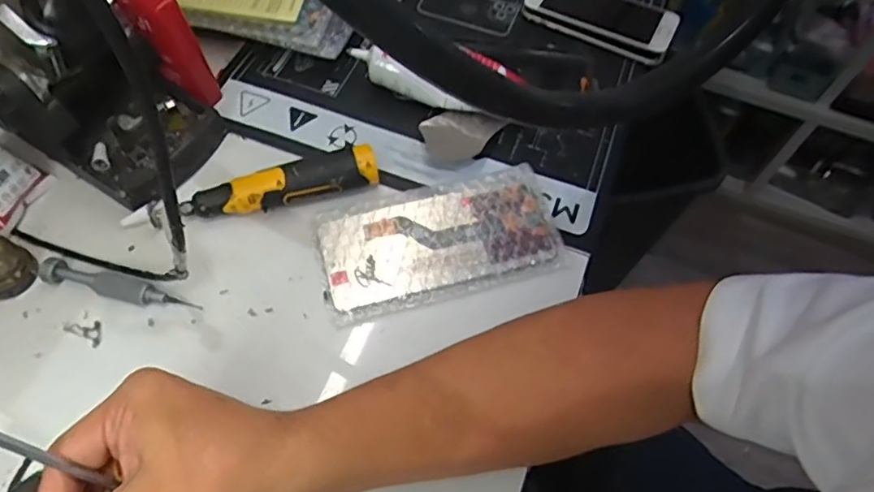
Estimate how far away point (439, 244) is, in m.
0.44
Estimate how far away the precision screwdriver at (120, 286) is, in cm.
40.5
